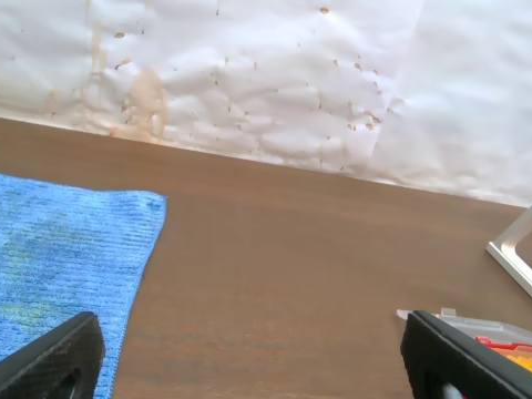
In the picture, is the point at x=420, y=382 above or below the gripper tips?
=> Below.
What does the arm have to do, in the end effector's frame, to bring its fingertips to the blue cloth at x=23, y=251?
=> 217mm left, 115mm down, 191mm forward.
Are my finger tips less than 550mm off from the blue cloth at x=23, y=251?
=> Yes.
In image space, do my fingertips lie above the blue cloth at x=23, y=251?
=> No.
